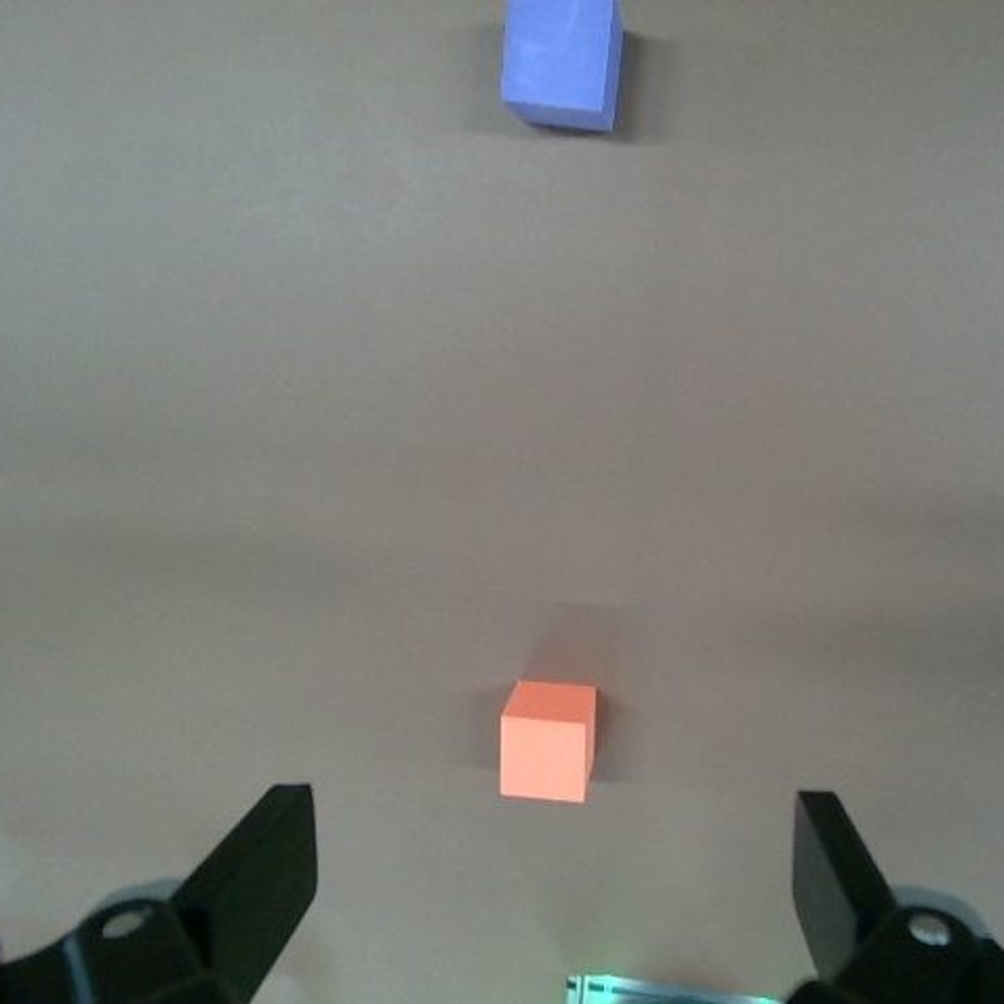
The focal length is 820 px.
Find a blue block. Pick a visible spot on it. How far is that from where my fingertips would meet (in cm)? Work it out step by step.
Where the fingertips would meet: at (562, 805), depth ≈ 16.4 cm
Blue block: at (560, 43), depth ≈ 45.5 cm
Forward = object depth - fingertip depth = 45.5 - 16.4 = 29.1 cm
Right of the fingertips ≈ -2.0 cm
Down from the fingertips ≈ -32.1 cm
Total distance = √(forward² + right² + down²) = √(29.1² + (-2.0)² + (-32.1)²) = 43.4 cm
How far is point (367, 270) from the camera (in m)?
0.555
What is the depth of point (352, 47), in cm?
51.9
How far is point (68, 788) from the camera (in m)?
0.686
